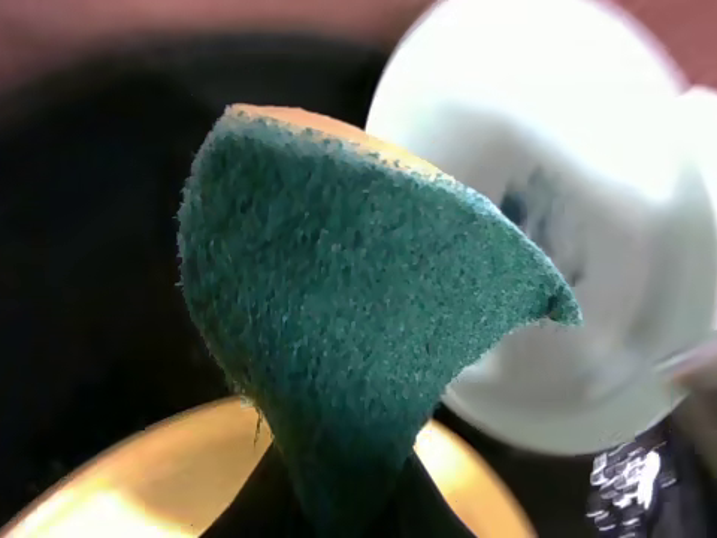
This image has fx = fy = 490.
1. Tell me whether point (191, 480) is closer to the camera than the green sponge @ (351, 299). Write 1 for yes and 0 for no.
0
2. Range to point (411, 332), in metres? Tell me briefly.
Approximately 0.070 m.
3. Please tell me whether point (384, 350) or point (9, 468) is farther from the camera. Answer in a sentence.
Point (9, 468) is the farther one.
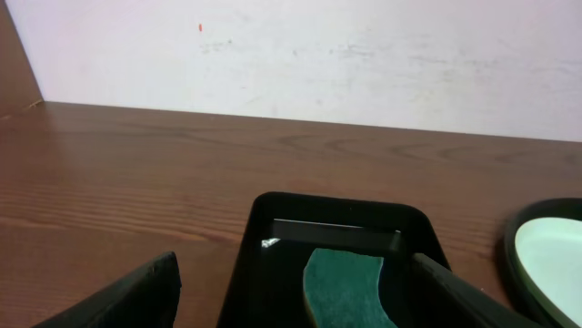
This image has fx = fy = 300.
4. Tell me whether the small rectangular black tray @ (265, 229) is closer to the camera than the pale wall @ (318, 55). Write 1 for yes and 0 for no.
1
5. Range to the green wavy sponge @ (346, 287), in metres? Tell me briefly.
Approximately 0.242 m.
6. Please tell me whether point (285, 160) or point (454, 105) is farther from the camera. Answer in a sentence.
Point (454, 105) is the farther one.
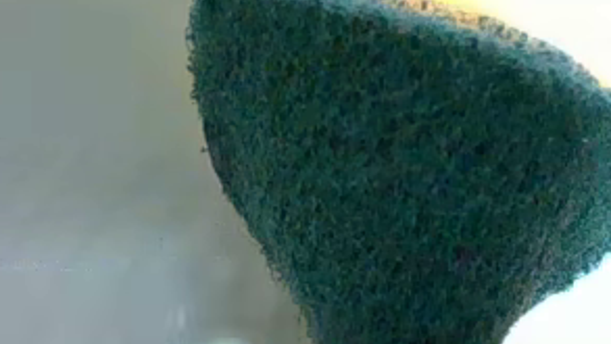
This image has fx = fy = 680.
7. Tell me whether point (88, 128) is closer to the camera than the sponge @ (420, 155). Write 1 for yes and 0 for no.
0
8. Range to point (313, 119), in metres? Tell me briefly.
Approximately 0.063 m.
